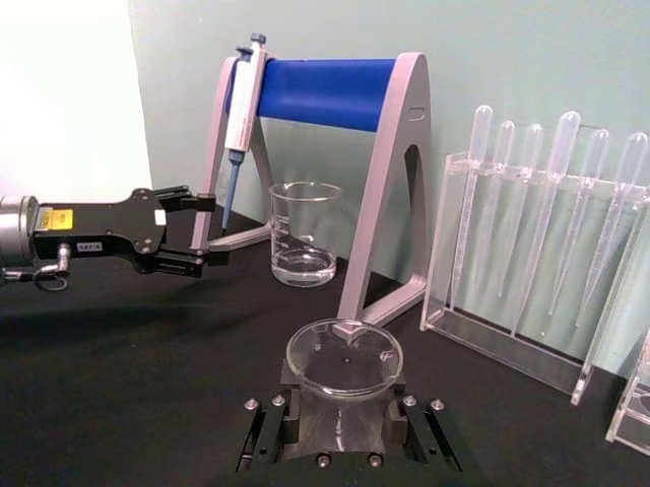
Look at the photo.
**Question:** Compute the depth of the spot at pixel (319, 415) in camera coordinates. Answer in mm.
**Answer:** ~138 millimeters

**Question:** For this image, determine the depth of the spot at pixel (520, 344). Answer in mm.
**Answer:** ~404 millimeters

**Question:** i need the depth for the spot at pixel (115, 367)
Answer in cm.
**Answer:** ~35.5 centimeters

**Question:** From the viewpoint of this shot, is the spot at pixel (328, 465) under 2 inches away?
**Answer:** no

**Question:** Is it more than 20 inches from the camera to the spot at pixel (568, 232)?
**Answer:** no

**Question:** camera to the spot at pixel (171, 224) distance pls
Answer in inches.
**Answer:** ~28.0 inches

